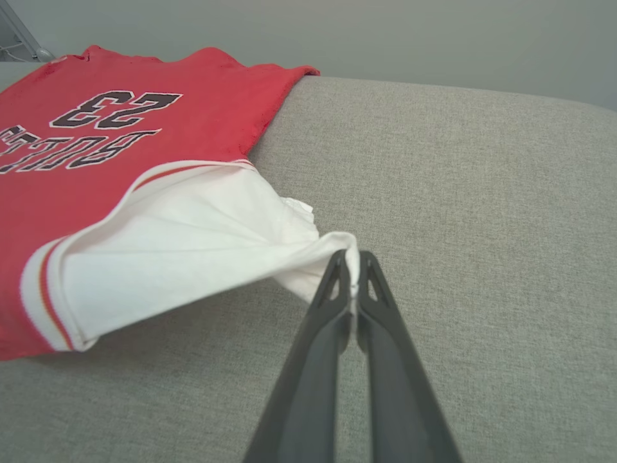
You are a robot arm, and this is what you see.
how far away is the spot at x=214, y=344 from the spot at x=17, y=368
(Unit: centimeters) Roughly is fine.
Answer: Roughly 12 centimeters.
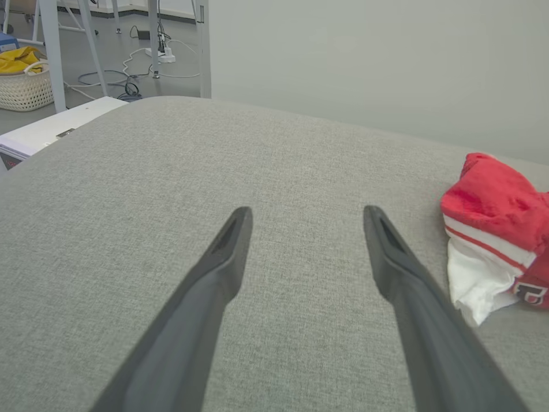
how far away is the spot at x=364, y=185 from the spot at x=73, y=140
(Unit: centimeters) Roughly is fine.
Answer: Roughly 35 centimeters.
